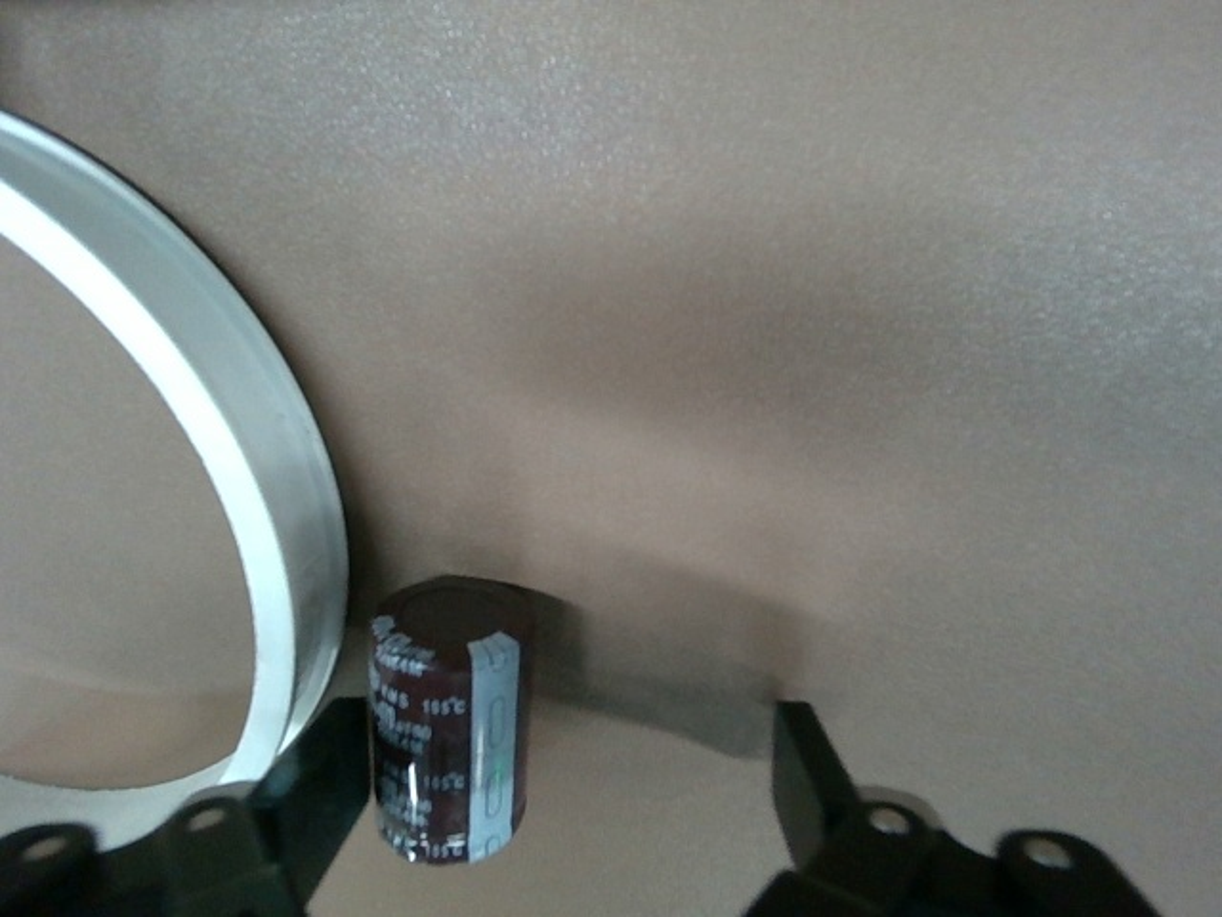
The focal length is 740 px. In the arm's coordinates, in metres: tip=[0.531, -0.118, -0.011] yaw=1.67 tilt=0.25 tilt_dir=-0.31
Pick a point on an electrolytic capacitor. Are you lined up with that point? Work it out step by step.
Electrolytic capacitor: at (455, 726)
Spot straight below the gripper: (570, 746)
Gap right in the image ≈ -0.013 m
Gap up in the image ≈ 0.027 m
Image right, in the arm's axes = (cos(yaw), sin(yaw)) = (cos(1.67), sin(1.67)) = (-0.099, 0.995)
Image up, in the arm's axes = (-sin(yaw), cos(yaw)) = (-0.995, -0.099)
Move = gap right × image right + gap up × image up = -0.013 × (-0.099, 0.995) + 0.027 × (-0.995, -0.099) = (-0.026, -0.016) m
Goal = tip + move = (0.531, -0.118) + (-0.026, -0.016) = (0.505, -0.134) m
Length of the move = √((-0.026)² + (-0.016)²) = 0.031 m
Lined up (within 0.02 m)? 0.031 ≥ 0.02, so no
